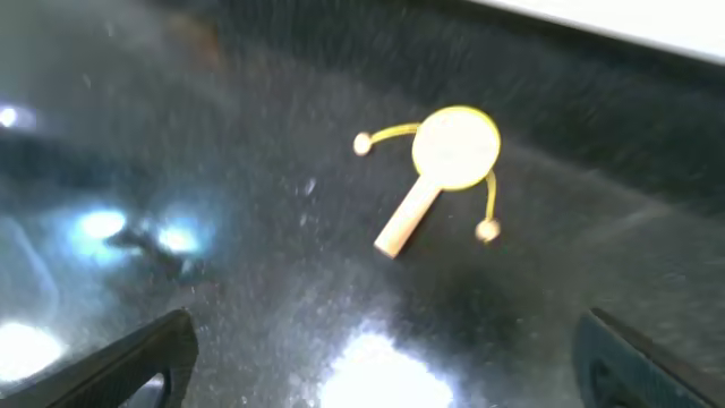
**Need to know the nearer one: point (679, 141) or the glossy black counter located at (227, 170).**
point (679, 141)

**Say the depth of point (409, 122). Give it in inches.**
~9.5 in

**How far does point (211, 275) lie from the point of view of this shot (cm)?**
~25.5 cm

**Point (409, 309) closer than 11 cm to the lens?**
no

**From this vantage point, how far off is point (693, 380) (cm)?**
~6.3 cm

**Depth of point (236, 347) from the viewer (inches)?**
~9.4 in

